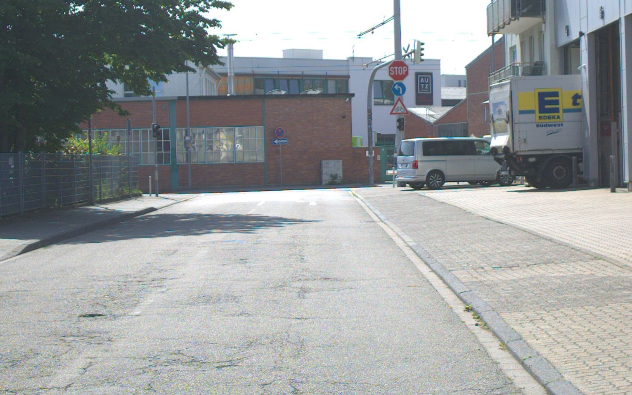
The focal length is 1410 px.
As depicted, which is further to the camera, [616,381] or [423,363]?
[423,363]

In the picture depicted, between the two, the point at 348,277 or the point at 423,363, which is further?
the point at 348,277

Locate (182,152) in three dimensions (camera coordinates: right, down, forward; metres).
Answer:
(-7.34, -2.47, 77.60)

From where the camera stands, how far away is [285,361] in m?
10.8

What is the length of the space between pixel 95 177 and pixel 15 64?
35.5 ft

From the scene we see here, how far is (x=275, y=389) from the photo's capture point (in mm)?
9481

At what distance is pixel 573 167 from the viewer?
148 ft

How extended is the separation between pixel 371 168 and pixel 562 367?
229 feet

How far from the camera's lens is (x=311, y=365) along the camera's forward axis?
10550 mm

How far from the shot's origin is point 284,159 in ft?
258

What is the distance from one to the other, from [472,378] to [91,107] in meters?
29.2

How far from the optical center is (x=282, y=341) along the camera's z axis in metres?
11.8

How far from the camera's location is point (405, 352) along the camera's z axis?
11.2m

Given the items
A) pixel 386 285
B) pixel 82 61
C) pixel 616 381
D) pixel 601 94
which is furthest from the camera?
pixel 601 94

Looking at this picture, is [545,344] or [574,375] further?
[545,344]

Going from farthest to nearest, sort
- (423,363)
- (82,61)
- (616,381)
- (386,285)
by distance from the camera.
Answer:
(82,61) > (386,285) > (423,363) > (616,381)

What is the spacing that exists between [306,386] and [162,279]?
823 cm

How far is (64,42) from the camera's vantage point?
34.8 meters

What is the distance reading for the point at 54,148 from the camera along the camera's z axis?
38.1m

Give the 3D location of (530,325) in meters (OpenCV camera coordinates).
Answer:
(1.89, 1.13, 12.51)

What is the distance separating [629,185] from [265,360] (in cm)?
2931

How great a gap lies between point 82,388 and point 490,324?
187 inches

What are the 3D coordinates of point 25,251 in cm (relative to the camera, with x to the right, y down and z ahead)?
(-493, 92, 2404)
